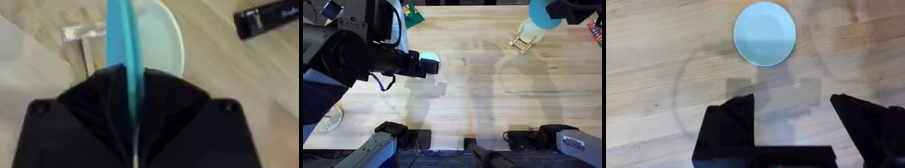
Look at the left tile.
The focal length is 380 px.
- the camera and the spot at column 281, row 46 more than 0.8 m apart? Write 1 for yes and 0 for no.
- 0
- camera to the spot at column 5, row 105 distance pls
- around 40.7 cm
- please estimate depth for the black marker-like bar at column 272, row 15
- around 51.7 cm
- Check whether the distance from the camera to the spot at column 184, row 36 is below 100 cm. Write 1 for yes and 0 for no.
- 1
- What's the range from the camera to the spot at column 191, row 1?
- around 52.1 cm
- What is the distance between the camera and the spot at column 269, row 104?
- around 58.5 cm
